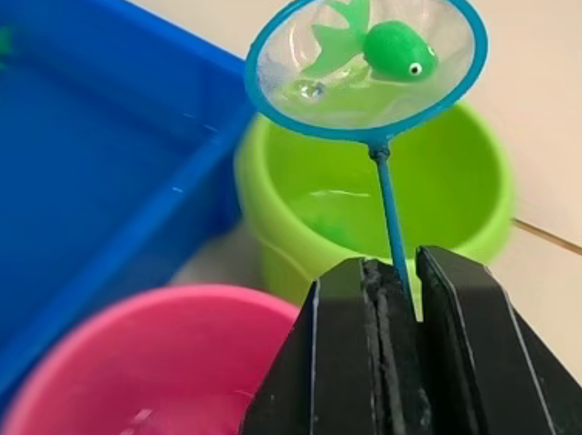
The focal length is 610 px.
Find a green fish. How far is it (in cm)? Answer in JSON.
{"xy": [398, 49], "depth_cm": 18.3}
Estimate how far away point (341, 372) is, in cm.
6.2
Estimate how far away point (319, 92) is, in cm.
18.3
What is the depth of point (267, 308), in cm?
18.5
